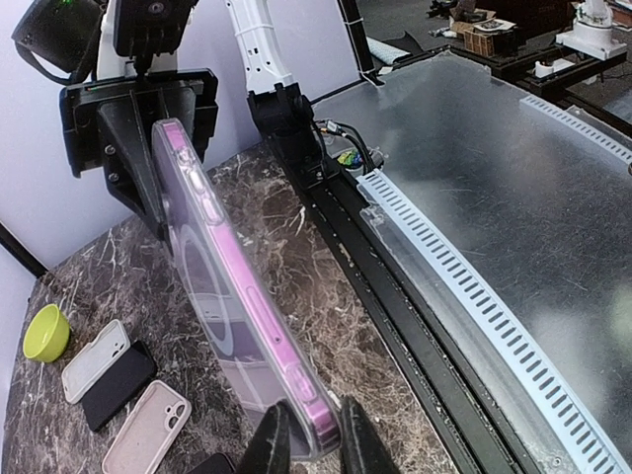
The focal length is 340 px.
### Check which of pixel [529, 440] and pixel [223, 414] is farther from the camera.
pixel [223, 414]

### Report the depth value at pixel [356, 368]. [cm]
approx. 31.9 centimeters

### Range to pixel [395, 225] in cm?
approx. 42.3 centimeters

### In this picture, how far from the camera is pixel [398, 221] in cm?
approx. 42.6 centimeters

### Give me the range from the camera to pixel [65, 254]. [cm]
approx. 76.9 centimeters

